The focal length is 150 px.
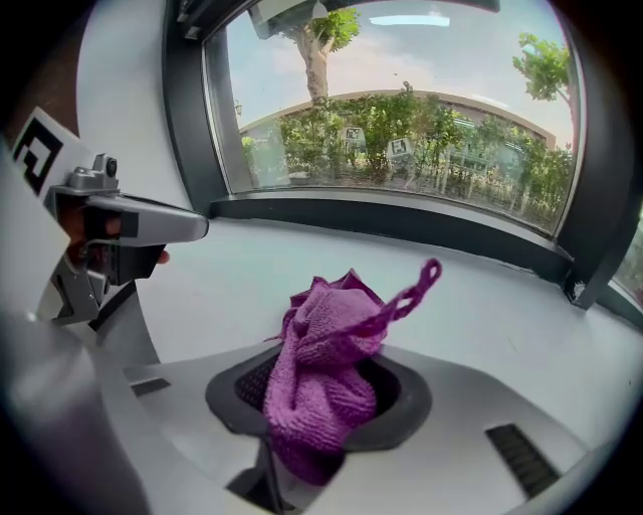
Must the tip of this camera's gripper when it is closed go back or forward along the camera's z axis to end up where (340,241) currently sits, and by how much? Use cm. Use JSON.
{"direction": "forward", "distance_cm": 11.8}

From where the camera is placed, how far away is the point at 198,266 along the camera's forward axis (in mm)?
221

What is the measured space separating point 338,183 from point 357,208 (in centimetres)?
11.5

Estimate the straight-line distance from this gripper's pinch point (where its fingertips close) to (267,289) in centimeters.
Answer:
8.5

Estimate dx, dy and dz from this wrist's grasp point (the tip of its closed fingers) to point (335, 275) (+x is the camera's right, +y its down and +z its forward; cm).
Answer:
(2.2, -3.6, 6.6)

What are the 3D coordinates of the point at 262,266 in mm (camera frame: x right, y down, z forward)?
(-82, 8, 201)

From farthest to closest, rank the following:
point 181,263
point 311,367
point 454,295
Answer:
point 181,263
point 454,295
point 311,367

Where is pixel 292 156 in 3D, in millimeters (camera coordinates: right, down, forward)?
(-68, -244, 312)

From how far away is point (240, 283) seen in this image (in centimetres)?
17.9

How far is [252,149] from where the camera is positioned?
0.349 metres

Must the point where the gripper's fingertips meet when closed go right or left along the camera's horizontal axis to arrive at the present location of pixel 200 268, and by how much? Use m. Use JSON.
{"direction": "left", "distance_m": 0.198}

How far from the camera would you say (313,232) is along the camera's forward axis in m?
0.256

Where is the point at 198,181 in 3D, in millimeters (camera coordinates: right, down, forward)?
(-359, -229, 339)

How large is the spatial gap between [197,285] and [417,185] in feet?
1.296

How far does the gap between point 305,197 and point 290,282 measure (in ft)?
0.513

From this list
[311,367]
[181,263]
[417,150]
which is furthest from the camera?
[181,263]

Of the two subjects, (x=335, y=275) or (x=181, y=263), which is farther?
(x=181, y=263)

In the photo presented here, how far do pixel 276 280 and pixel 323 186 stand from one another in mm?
233

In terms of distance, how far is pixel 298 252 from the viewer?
0.215 m

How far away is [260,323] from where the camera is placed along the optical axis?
13.4 centimetres

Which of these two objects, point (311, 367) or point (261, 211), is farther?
point (261, 211)

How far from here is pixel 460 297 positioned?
12.3cm

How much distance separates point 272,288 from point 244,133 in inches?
17.82

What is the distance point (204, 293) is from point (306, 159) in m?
0.324

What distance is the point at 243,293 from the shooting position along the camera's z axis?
0.544ft

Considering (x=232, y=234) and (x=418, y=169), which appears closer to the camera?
(x=418, y=169)

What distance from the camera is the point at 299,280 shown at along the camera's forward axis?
17.3 centimetres
